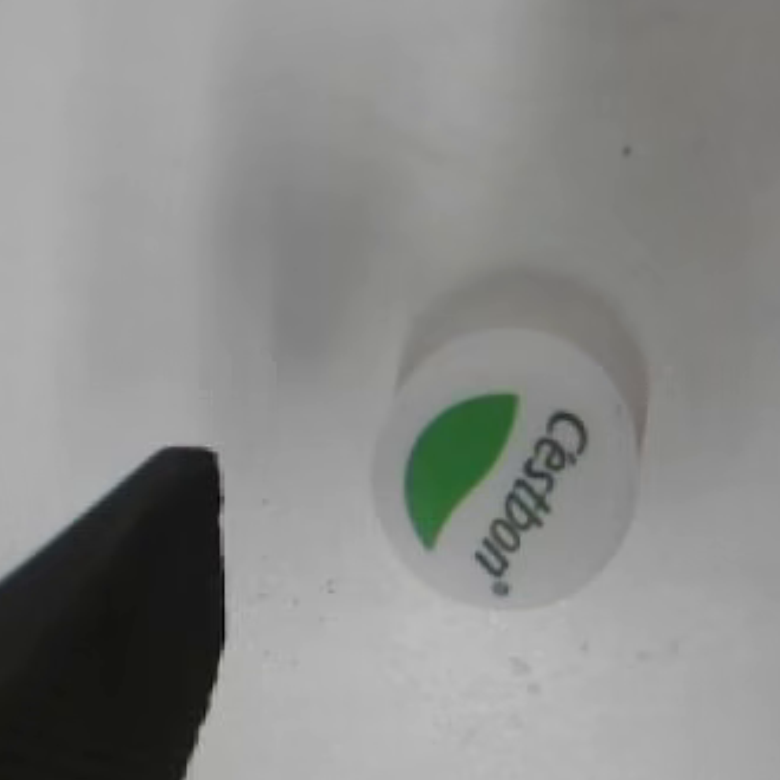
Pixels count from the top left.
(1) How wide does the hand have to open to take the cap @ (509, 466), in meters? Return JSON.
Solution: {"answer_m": 0.030}
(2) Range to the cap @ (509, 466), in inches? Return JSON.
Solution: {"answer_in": 5.2}
